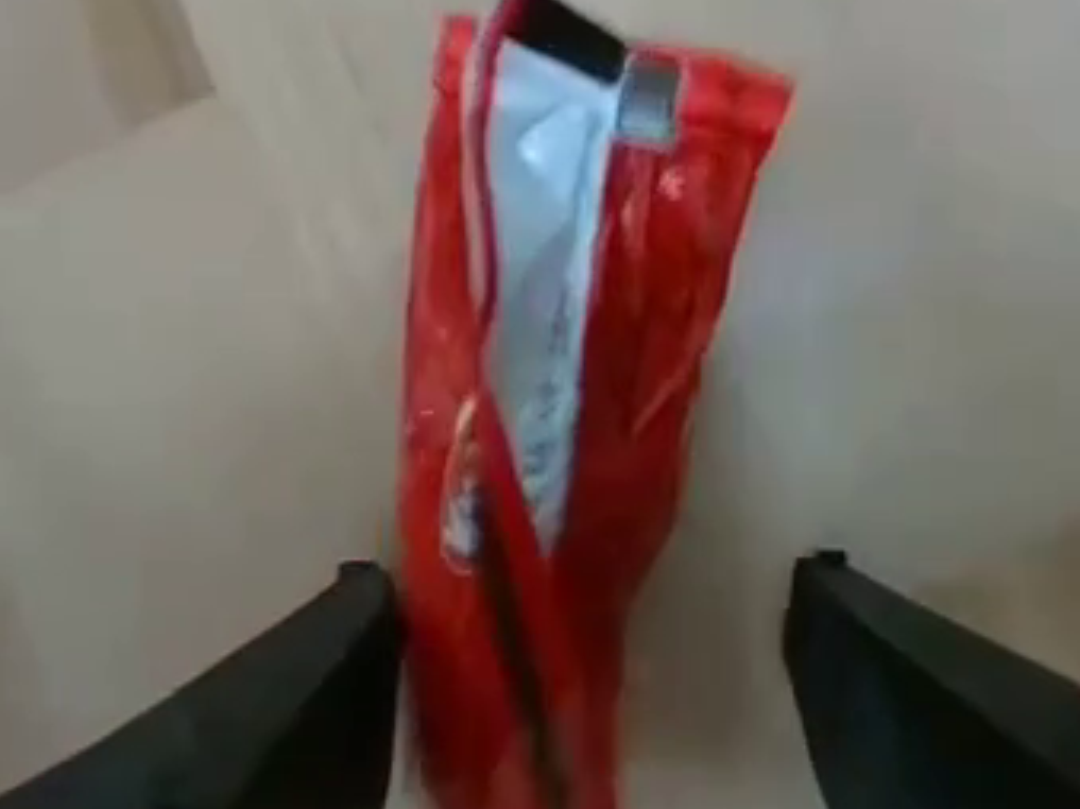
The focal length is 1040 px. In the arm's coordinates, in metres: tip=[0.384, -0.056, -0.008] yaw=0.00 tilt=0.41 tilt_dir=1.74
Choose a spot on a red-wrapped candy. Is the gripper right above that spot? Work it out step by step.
Red-wrapped candy: at (562, 418)
Spot straight below the gripper: (601, 607)
Error right in the picture ≈ -0.003 m
Error up in the picture ≈ 0.019 m
Picture right, in the arm's axes = (cos(yaw), sin(yaw)) = (cos(0.00), sin(0.00)) = (1.000, 0.000)
Picture up, in the arm's axes = (-sin(yaw), cos(yaw)) = (0.000, 1.000)
Move = error right × picture right + error up × picture up = -0.003 × (1.000, 0.000) + 0.019 × (0.000, 1.000) = (-0.003, 0.019) m
Target = tip + move = (0.384, -0.056) + (-0.003, 0.019) = (0.381, -0.037) m
Distance to move = √((-0.003)² + 0.019²) = 0.019 m
Lined up (within 0.02 m)? 0.019 < 0.02, so yes
